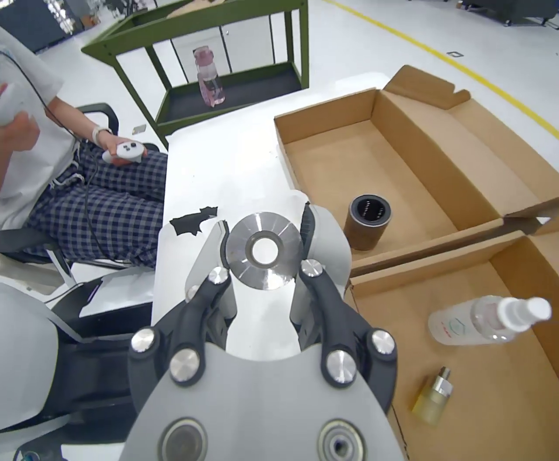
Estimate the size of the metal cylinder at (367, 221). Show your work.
Actual span ≈ 8.0 cm
Edges: (361, 250), (374, 194)
Span in pixels = √((374 − 361)² + (250 − 194)²) = 57 px
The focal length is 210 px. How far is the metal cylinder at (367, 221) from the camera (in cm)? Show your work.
Distance from the camera = focal length × actual span ÷ span in pixels = 210 × 8.0 ÷ 57 = 29.5 cm
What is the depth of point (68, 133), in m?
0.545
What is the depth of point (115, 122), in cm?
72.2
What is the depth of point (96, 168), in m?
0.567
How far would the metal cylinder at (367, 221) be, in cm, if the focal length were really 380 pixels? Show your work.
Distance from the camera = focal length × actual span ÷ span in pixels = 380 × 8.0 ÷ 57 = 53.3 cm
